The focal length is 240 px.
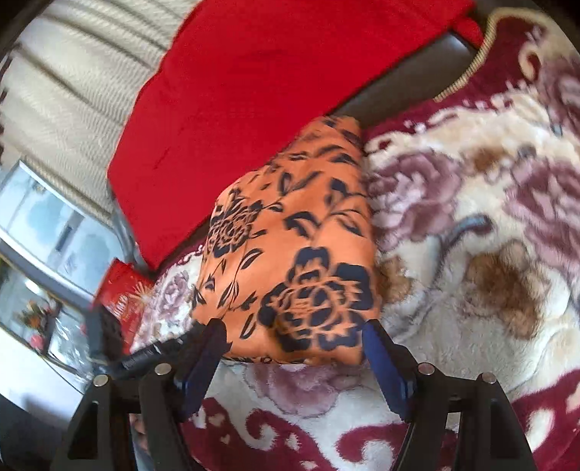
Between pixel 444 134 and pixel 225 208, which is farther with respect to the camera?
pixel 225 208

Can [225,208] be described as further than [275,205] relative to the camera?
Yes

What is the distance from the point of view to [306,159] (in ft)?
0.753

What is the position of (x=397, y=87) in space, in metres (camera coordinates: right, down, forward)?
(0.183, -0.260, 0.315)

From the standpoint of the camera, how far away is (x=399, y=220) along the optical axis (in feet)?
0.602

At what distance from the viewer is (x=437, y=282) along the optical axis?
5.17 inches

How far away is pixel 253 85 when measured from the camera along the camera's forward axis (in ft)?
1.409

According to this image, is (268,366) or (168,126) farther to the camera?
(168,126)

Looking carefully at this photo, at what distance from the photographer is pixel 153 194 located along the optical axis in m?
0.706

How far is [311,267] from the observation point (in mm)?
152

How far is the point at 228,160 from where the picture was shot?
0.527 metres

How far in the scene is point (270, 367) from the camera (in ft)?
0.598

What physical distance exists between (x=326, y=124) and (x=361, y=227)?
0.173 m

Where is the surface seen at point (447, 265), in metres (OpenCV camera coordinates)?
(0.107, 0.018, 0.132)

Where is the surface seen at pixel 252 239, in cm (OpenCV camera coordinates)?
(-3.4, 0.4, 21.6)

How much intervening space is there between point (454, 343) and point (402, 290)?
0.181ft

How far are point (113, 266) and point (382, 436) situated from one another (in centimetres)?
89.6

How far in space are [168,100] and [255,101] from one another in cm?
33.4

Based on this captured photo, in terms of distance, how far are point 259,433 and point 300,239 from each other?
0.171 metres

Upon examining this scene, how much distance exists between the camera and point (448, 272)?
0.129 meters

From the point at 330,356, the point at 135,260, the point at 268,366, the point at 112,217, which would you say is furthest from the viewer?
the point at 112,217

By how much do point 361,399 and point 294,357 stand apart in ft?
0.181

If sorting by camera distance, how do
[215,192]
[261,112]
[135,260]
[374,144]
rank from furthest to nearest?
1. [135,260]
2. [215,192]
3. [261,112]
4. [374,144]
